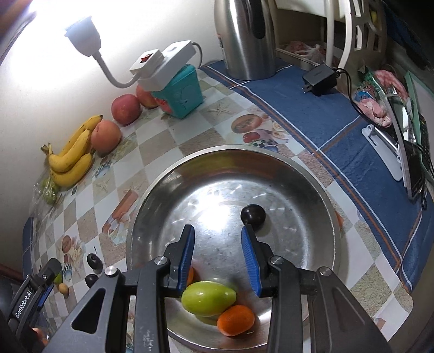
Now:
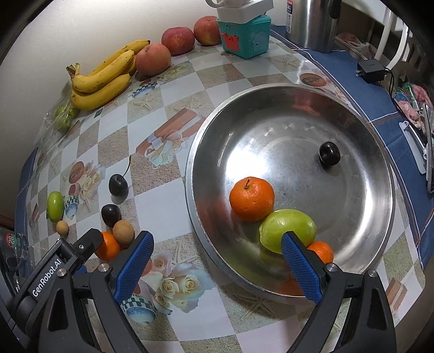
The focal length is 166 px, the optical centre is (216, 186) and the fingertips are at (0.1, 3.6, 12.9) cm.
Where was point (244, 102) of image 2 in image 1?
[167, 182]
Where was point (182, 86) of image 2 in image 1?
[127, 165]
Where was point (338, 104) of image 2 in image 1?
[263, 154]
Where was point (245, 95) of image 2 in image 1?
[166, 175]
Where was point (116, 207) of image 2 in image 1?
[96, 277]
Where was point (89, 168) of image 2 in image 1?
[74, 242]
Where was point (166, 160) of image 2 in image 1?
[122, 240]
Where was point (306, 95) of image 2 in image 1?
[227, 156]
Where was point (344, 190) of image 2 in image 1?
[276, 248]
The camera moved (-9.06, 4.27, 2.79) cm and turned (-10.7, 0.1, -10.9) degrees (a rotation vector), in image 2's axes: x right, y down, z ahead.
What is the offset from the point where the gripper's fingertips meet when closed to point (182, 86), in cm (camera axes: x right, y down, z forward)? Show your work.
In image 1: (127, 165)
Lens distortion: too large to triangulate
Depth by eye ~ 22.8 cm
Right of the camera ~ -5.5 cm
Down from the camera ~ -16.1 cm
Offset = (right, down, depth) - fingertips = (-5.5, -16.1, 22.8) - (0.1, 3.6, 12.9) = (-5.6, -19.7, 9.9) cm
Between the fingers? no
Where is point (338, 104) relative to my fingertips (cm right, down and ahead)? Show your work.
In image 1: (263, 154)
Lens distortion: too large to triangulate
Depth by eye ~ 14.5 cm
Right of the camera ~ 15.2 cm
Down from the camera ~ -10.2 cm
Offset = (right, down, depth) - fingertips = (15.2, -10.2, 14.5) - (0.1, 3.6, 12.9) = (15.1, -13.8, 1.6) cm
Between the fingers? no
